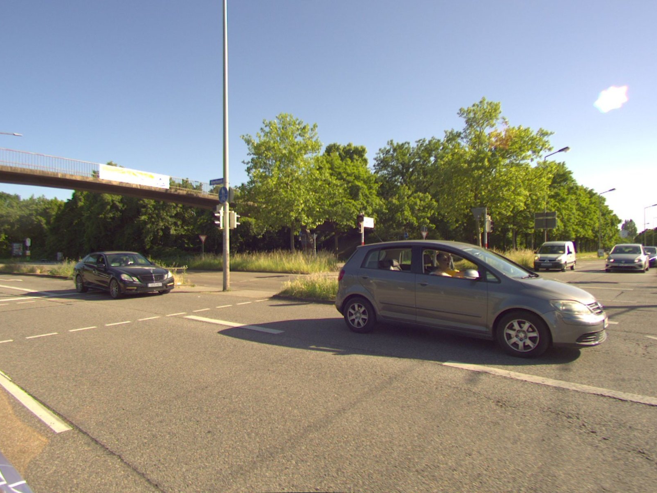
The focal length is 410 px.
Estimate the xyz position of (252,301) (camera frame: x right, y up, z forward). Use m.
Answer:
(-2.17, -1.54, 11.64)

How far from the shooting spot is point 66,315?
378 inches

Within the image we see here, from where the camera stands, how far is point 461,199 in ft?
97.3

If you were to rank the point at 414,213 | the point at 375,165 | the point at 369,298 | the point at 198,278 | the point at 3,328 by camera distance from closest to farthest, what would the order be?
the point at 369,298 → the point at 3,328 → the point at 198,278 → the point at 414,213 → the point at 375,165

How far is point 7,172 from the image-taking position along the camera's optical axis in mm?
21413

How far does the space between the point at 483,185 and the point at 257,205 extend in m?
15.7

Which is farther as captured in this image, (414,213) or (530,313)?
(414,213)

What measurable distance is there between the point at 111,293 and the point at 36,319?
13.0 feet

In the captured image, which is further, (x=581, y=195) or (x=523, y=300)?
(x=581, y=195)

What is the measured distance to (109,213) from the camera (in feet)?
179

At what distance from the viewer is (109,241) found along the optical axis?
55.8 m

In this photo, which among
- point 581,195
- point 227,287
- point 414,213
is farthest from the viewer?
point 581,195

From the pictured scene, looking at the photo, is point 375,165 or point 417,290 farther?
point 375,165

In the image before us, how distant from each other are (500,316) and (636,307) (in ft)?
21.4

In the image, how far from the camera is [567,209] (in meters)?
52.1

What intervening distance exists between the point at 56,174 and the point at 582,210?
220 feet

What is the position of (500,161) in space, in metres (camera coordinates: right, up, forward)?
(11.06, 5.33, 26.91)

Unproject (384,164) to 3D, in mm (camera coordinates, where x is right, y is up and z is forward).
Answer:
(6585, 9306, 48582)

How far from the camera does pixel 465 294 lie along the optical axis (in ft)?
19.8

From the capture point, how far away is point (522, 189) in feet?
92.2

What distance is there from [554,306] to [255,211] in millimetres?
26269

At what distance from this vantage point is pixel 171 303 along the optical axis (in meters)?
11.6

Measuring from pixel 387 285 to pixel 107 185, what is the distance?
81.8 ft
